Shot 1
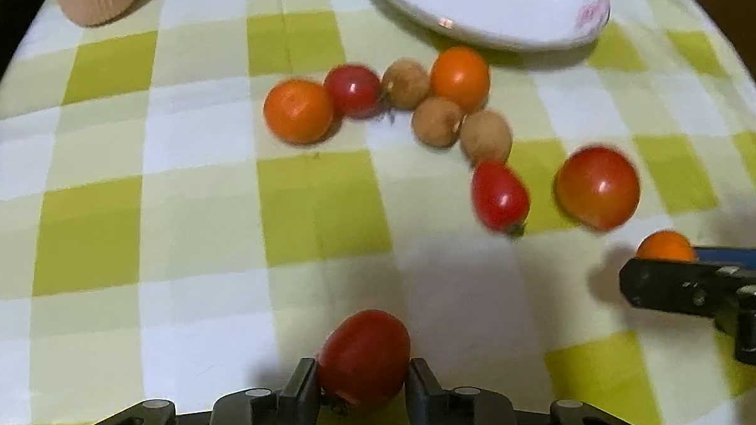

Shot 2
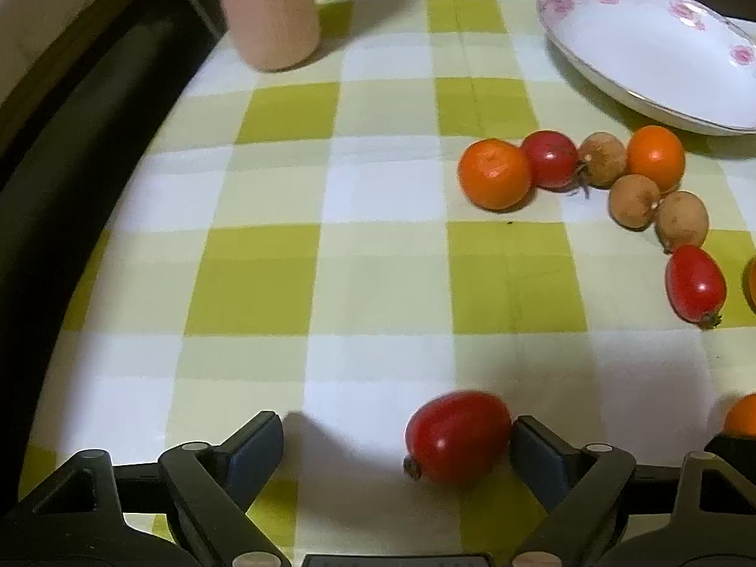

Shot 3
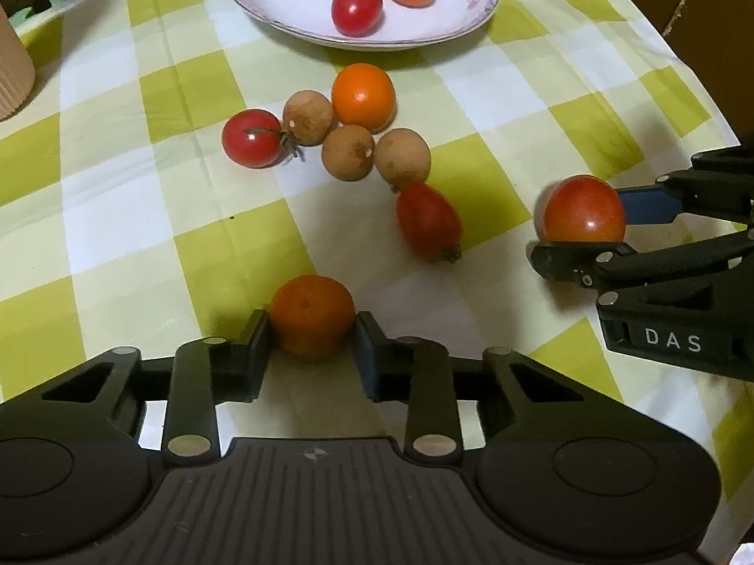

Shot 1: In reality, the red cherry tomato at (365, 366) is 2.9 cm wide.
